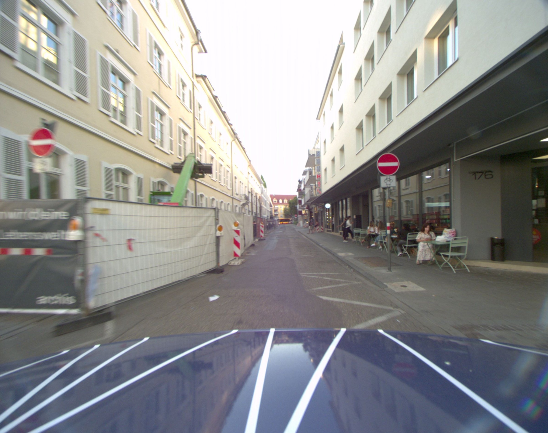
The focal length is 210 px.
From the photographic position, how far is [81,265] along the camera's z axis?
10.4 ft

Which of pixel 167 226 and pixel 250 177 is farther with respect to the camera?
pixel 250 177

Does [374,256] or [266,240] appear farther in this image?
[266,240]

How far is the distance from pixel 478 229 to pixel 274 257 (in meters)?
7.01

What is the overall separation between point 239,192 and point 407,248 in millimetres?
27231

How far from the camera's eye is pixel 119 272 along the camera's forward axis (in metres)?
3.67

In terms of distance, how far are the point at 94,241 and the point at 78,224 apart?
14.1 inches

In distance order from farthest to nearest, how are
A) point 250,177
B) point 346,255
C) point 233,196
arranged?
point 250,177 → point 233,196 → point 346,255

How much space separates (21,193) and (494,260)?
12374mm

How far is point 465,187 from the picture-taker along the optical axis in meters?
5.67

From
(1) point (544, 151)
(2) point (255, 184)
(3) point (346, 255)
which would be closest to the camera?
(1) point (544, 151)

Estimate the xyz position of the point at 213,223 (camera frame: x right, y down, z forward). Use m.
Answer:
(-1.81, 0.23, 6.26)

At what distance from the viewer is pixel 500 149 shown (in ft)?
15.3

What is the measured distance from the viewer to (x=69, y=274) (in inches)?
122

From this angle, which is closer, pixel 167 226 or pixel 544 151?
pixel 167 226

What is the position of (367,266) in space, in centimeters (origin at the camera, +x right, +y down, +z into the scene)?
(315, 170, 706)

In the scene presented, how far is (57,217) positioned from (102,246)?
2.33 feet

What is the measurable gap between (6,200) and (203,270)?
501 cm

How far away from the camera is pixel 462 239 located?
5660 millimetres

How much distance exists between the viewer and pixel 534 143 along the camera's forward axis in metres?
4.36

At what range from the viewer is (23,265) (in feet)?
10.2

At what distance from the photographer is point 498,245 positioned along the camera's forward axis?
5.32m

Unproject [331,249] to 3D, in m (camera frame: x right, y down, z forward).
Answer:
(3.16, 1.82, 11.54)
